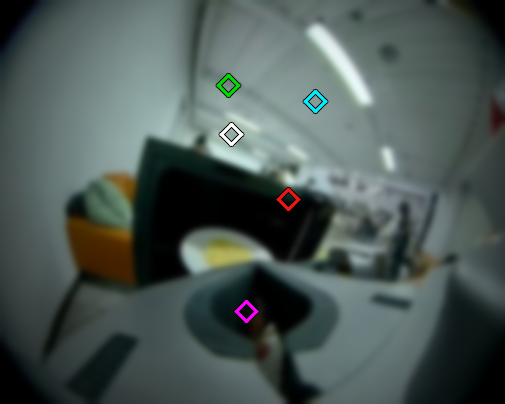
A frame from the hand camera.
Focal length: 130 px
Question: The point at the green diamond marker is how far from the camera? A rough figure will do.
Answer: approximately 2.2 meters

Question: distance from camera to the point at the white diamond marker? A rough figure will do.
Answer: approximately 4.5 meters

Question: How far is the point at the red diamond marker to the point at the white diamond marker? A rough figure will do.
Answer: approximately 5.0 meters

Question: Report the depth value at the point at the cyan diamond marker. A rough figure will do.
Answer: approximately 1.9 meters

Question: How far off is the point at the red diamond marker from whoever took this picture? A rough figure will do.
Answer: approximately 0.3 meters

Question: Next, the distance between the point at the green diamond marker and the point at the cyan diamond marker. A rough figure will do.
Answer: approximately 1.9 meters

